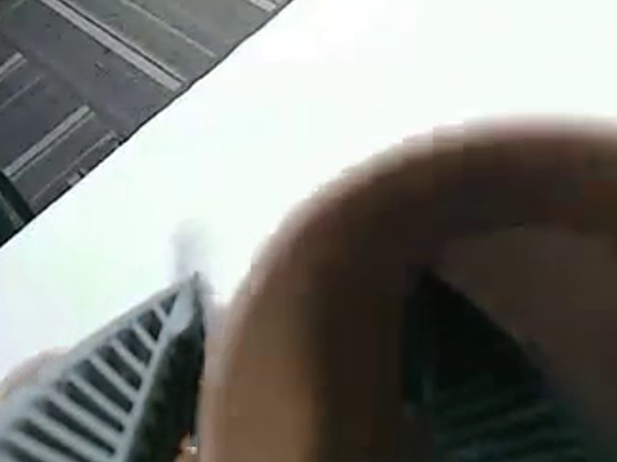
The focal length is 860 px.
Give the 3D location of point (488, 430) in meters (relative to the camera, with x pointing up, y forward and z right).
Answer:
(-0.021, 0.097, 0.019)

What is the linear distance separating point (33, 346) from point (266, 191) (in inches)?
4.32

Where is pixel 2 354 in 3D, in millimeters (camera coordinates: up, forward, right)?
(-48, 332, -118)

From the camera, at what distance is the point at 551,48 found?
36.4 centimetres

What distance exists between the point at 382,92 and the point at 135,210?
0.116 m

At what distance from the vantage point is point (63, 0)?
1484 millimetres

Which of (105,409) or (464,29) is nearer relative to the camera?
(105,409)

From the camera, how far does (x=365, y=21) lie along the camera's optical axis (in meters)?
0.385

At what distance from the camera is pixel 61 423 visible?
0.096 m

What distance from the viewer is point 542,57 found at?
14.30 inches

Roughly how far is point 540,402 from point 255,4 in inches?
54.05

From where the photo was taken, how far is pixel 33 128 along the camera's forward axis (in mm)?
1359

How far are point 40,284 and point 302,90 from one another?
13.7cm

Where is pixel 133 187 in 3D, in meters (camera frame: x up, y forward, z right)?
(0.018, 0.360, -0.074)

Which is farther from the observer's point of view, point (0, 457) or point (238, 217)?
point (238, 217)

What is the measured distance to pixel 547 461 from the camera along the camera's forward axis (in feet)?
0.307

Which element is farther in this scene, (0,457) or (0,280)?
(0,280)

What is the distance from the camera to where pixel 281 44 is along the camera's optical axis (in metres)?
0.386

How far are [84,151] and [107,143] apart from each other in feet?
0.124

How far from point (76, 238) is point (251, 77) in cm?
10.4

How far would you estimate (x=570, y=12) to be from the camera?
1.217 feet
